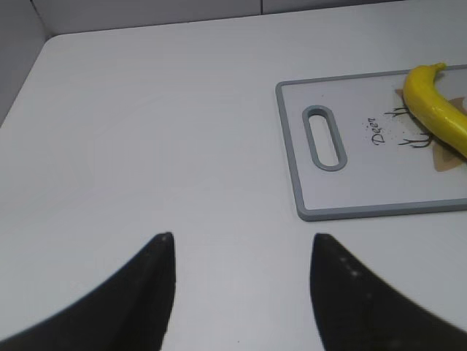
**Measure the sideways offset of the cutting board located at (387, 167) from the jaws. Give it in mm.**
Looks like 167 millimetres to the right.

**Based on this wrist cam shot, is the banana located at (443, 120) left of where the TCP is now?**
No

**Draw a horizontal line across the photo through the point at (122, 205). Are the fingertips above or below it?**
The fingertips appear below the point at (122, 205) in the photo.

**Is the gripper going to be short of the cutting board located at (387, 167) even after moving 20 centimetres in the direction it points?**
Yes

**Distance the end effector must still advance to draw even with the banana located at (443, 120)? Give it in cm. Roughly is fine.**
Around 30 centimetres forward.

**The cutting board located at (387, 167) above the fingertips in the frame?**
Yes.

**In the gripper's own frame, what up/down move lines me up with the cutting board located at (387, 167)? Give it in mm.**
Go 73 millimetres down.

